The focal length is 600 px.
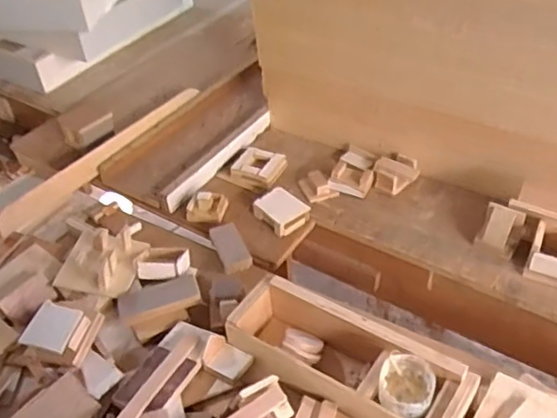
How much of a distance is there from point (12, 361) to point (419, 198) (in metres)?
0.700

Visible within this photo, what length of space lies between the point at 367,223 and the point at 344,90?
25.5 cm

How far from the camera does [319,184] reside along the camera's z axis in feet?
3.530

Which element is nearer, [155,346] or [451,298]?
[155,346]

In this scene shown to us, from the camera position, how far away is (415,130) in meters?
1.046

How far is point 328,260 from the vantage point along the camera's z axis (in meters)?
1.122

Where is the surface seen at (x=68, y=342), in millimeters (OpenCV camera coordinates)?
(-279, 178, 797)

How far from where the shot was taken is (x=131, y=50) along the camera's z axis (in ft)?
4.923

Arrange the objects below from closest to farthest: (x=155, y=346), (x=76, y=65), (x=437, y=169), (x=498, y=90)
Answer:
1. (x=155, y=346)
2. (x=498, y=90)
3. (x=437, y=169)
4. (x=76, y=65)

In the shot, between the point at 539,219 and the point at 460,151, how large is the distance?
0.590 feet

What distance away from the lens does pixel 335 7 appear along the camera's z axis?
1.002m

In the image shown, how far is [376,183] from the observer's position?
107.0cm

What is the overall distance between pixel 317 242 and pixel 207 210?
0.713ft

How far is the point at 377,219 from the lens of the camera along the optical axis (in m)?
1.025

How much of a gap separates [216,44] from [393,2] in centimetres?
65.8

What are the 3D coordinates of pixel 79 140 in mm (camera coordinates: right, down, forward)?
(-393, -134, 1183)

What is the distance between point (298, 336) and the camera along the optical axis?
826 mm

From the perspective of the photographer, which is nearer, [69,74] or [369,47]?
[369,47]

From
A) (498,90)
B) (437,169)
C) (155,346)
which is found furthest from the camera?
(437,169)

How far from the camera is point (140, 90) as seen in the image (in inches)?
52.15

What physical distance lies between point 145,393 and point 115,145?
1.810 ft

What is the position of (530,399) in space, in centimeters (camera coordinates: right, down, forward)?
(30.2, 22.8, 71.1)
